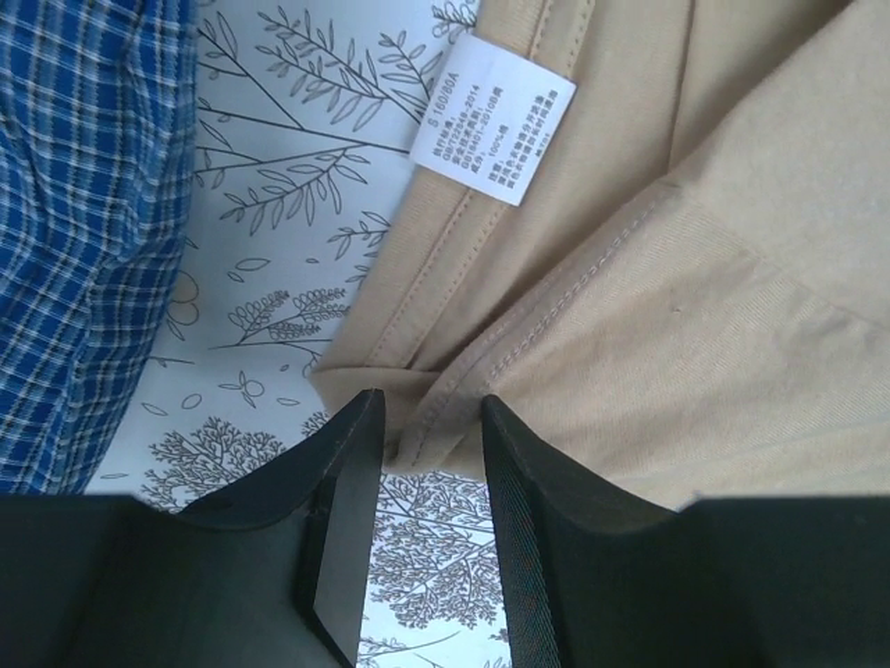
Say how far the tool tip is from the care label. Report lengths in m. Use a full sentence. Distance from the claw tips to the care label is estimated at 0.077 m.
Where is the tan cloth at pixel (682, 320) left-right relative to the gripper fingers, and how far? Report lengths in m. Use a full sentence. Laterally, the tan cloth lies away from the gripper tips by 0.073 m to the right.
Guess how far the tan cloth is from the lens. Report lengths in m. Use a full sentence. The tan cloth has a depth from the camera of 0.156 m.
